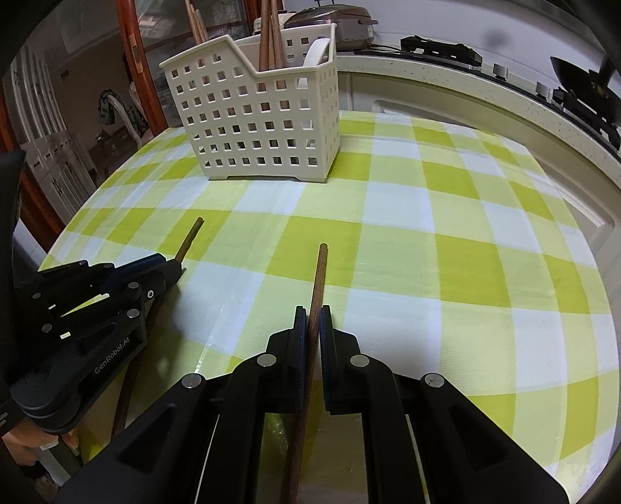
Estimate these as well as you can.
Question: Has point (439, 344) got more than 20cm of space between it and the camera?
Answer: no

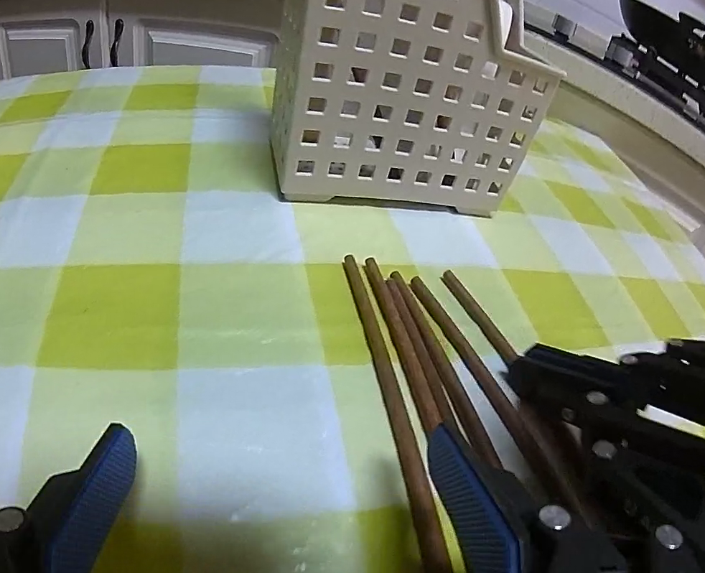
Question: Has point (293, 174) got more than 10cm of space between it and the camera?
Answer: yes

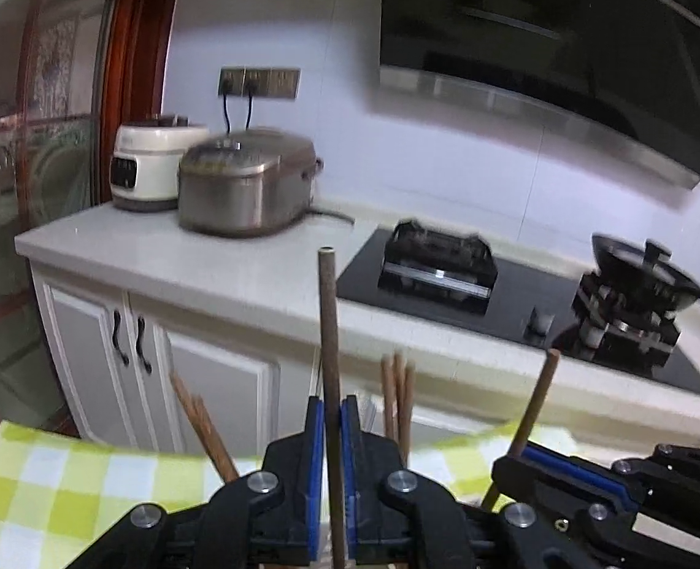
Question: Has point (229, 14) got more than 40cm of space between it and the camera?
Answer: yes

